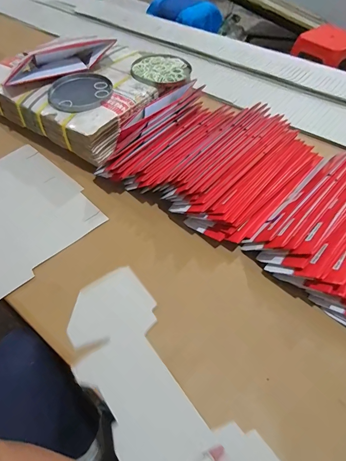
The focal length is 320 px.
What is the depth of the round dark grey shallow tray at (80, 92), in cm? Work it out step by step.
Opposite edges: (48, 99), (112, 86)
Physical size ≈ 17.3 cm
Size in the image = √((112 − 48)² + (99 − 86)²) = 65 px
Depth = focal length × physical size ÷ size in the image = 320 × 17.3 ÷ 65 = 85.2 cm
